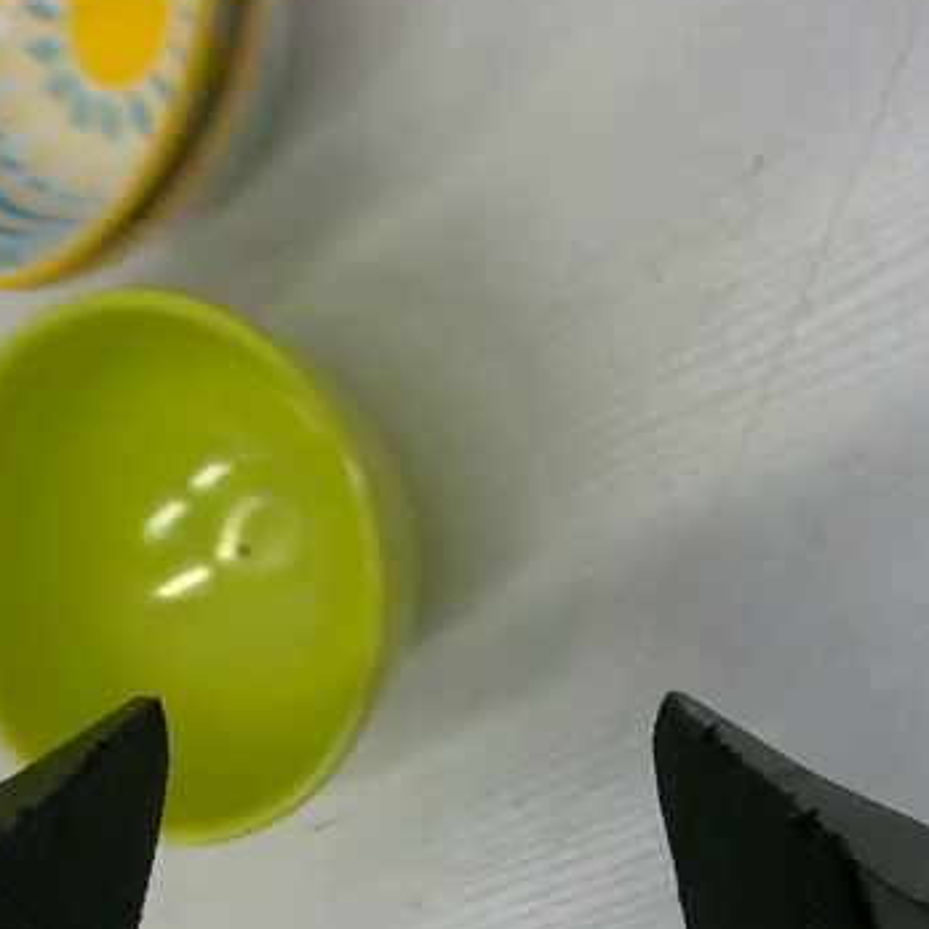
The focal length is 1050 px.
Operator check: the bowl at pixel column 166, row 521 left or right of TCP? Looks like left.
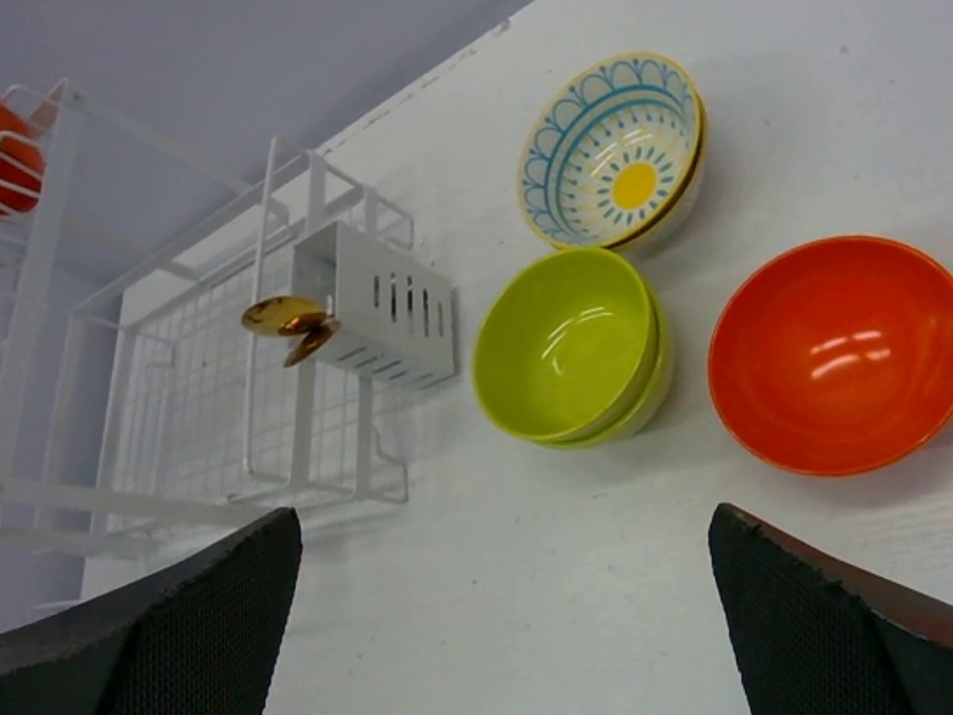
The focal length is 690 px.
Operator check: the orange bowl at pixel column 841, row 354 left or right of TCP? Looks like right.
